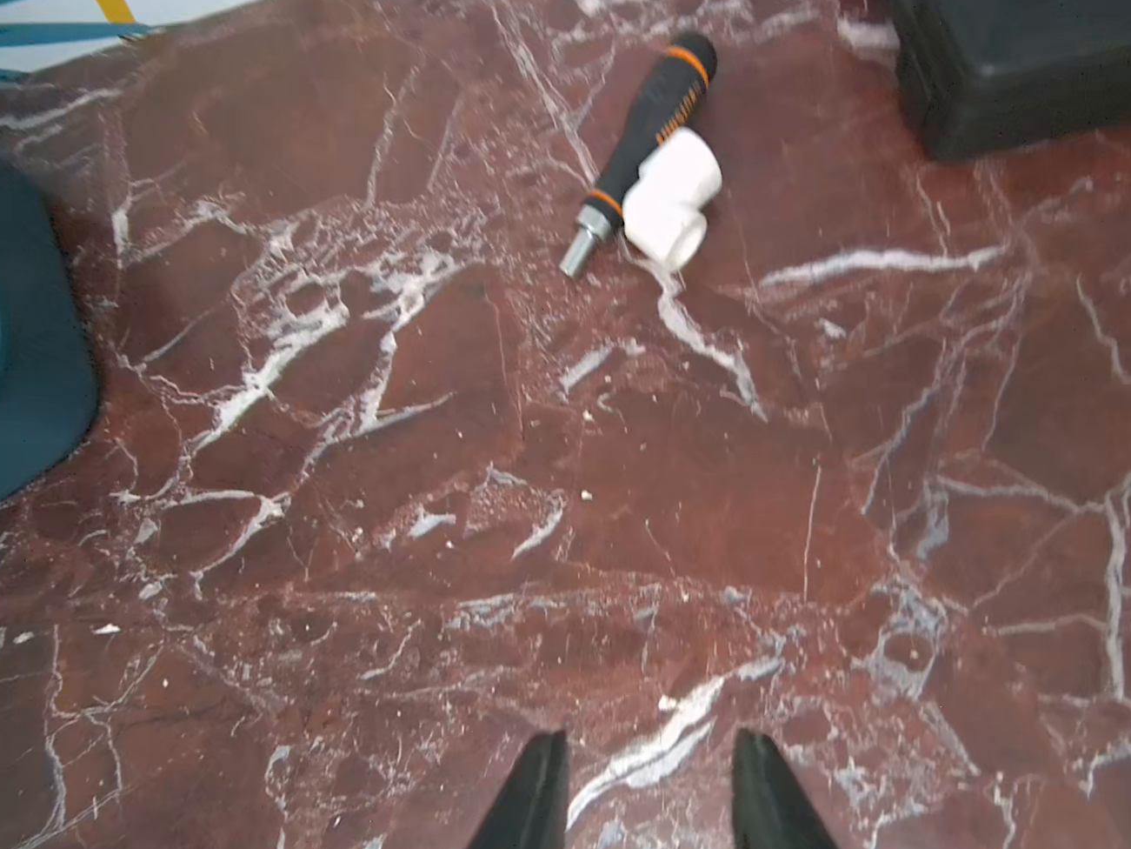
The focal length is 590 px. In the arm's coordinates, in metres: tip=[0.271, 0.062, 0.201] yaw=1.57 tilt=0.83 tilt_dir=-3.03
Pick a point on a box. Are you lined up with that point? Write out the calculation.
Box: at (34, 322)
Spot straight below the gripper: (695, 700)
Gap right in the picture: about -0.357 m
Gap up in the picture: about 0.175 m
Picture right, in the arm's axes = (cos(yaw), sin(yaw)) = (cos(1.57), sin(1.57)) = (0.001, 1.000)
Picture up, in the arm's axes = (-sin(yaw), cos(yaw)) = (-1.000, 0.001)
Move = gap right * picture right + gap up * picture up = -0.357 * (0.001, 1.000) + 0.175 * (-1.000, 0.001) = (-0.175, -0.357) m
New position = tip + move = (0.271, 0.062) + (-0.175, -0.357) = (0.096, -0.295) m
Length of the move = sqrt((-0.175)^2 + (-0.357)^2) = 0.398 m
Lined up (within 0.02 m)? 0.398 >= 0.02, so no
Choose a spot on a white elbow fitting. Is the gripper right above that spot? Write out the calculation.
White elbow fitting: at (672, 199)
Spot straight below the gripper: (695, 700)
Gap right in the picture: about -0.006 m
Gap up in the picture: about 0.230 m
Picture right, in the arm's axes = (cos(yaw), sin(yaw)) = (cos(1.57), sin(1.57)) = (0.001, 1.000)
Picture up, in the arm's axes = (-sin(yaw), cos(yaw)) = (-1.000, 0.001)
Move = gap right * picture right + gap up * picture up = -0.006 * (0.001, 1.000) + 0.230 * (-1.000, 0.001) = (-0.230, -0.006) m
New position = tip + move = (0.271, 0.062) + (-0.230, -0.006) = (0.041, 0.056) m
Length of the move = sqrt((-0.230)^2 + (-0.006)^2) = 0.230 m
Lined up (within 0.02 m)? 0.230 >= 0.02, so no
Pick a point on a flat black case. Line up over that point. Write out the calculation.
Flat black case: at (1107, 16)
Spot straight below the gripper: (695, 700)
Gap right in the picture: about 0.201 m
Gap up in the picture: about 0.280 m
Picture right, in the arm's axes = (cos(yaw), sin(yaw)) = (cos(1.57), sin(1.57)) = (0.001, 1.000)
Picture up, in the arm's axes = (-sin(yaw), cos(yaw)) = (-1.000, 0.001)
Move = gap right * picture right + gap up * picture up = 0.201 * (0.001, 1.000) + 0.280 * (-1.000, 0.001) = (-0.280, 0.201) m
New position = tip + move = (0.271, 0.062) + (-0.280, 0.201) = (-0.009, 0.263) m
Length of the move = sqrt((-0.280)^2 + 0.201^2) = 0.345 m
Lined up to begin with (within 0.02 m)? 0.345 >= 0.02, so no
